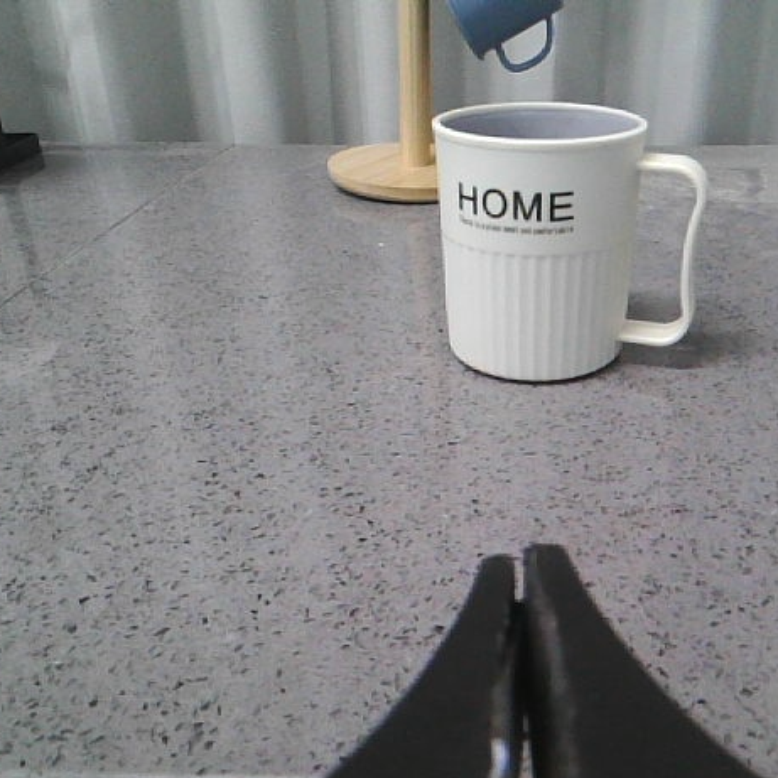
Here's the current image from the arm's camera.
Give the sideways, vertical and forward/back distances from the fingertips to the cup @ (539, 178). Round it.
0 inches to the right, 1 inch up and 8 inches forward, gripper frame.
